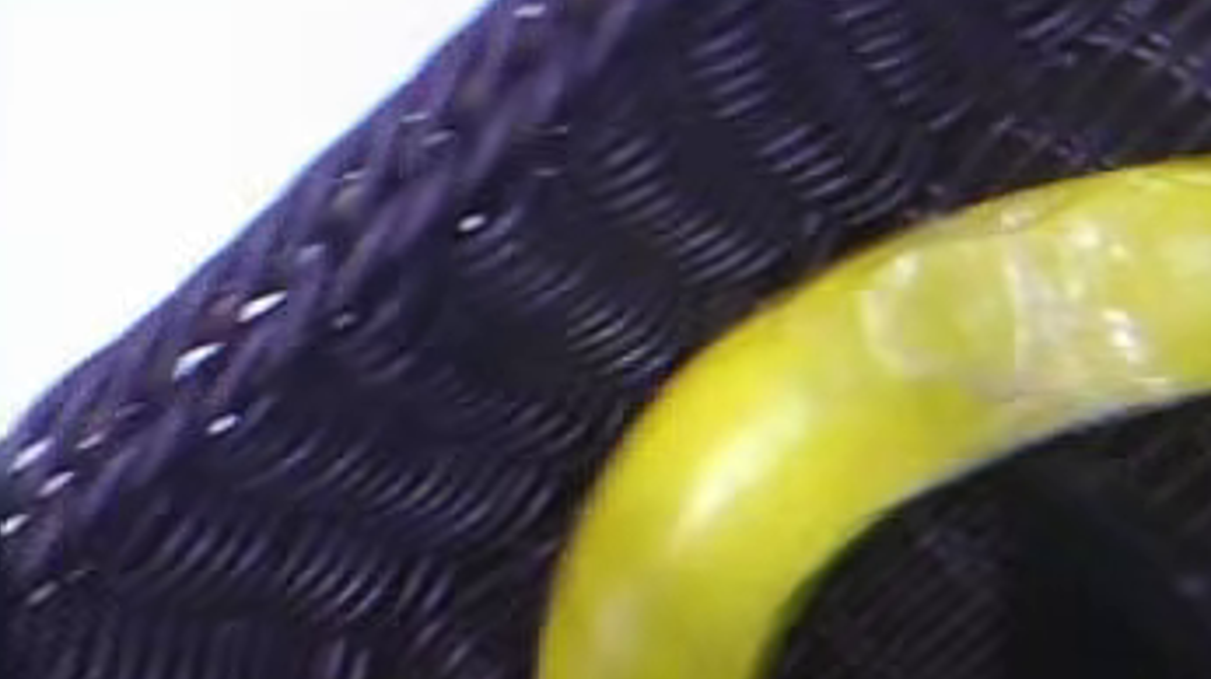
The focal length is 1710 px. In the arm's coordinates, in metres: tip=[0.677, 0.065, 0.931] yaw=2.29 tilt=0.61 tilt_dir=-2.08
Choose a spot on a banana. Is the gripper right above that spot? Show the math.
Banana: at (785, 456)
Spot straight below the gripper: (684, 547)
Offset right in the picture ≈ 0.014 m
Offset up in the picture ≈ 0.013 m
Picture right, in the arm's axes = (cos(yaw), sin(yaw)) = (cos(2.29), sin(2.29)) = (-0.659, 0.752)
Picture up, in the arm's axes = (-sin(yaw), cos(yaw)) = (-0.752, -0.659)
Move = offset right × picture right + offset up × picture up = 0.014 × (-0.659, 0.752) + 0.013 × (-0.752, -0.659) = (-0.019, 0.002) m
New position = tip + move = (0.677, 0.065) + (-0.019, 0.002) = (0.658, 0.067) m
Length of the move = √((-0.019)² + 0.002²) = 0.019 m
Lined up (within 0.02 m)? 0.019 < 0.02, so yes
